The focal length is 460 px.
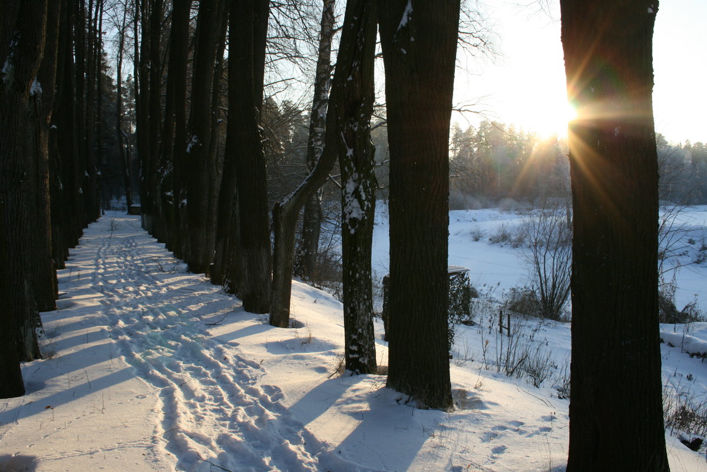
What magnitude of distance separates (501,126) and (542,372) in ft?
18.1

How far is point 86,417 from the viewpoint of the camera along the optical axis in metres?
3.75

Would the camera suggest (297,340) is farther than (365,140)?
Yes

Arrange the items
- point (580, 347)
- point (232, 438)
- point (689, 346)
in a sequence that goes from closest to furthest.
point (580, 347), point (232, 438), point (689, 346)

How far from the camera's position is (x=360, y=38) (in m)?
4.81

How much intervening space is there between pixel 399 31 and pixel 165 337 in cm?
492

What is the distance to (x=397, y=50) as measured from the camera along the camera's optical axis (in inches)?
151

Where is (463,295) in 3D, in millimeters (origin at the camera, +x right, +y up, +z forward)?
(2725, -1475, 11289)

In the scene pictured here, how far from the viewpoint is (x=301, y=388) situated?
446 cm

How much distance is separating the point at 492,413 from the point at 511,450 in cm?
65

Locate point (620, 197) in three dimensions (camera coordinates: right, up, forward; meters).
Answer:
(1.47, 0.21, 2.53)

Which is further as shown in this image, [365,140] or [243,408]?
[365,140]

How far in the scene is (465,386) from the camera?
15.4 feet

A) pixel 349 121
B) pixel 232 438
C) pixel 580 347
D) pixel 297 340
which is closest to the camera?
pixel 580 347

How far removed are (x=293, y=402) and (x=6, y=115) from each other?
4461mm

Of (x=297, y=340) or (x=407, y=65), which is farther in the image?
(x=297, y=340)

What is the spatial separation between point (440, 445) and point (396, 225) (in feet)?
5.83

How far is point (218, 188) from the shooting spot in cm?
1459

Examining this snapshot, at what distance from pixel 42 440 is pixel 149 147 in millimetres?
20564

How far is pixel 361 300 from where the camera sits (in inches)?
191

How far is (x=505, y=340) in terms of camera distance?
33.5ft

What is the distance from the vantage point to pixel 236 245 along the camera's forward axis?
898 cm

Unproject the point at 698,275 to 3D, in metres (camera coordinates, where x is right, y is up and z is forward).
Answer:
(17.43, -2.01, 23.12)
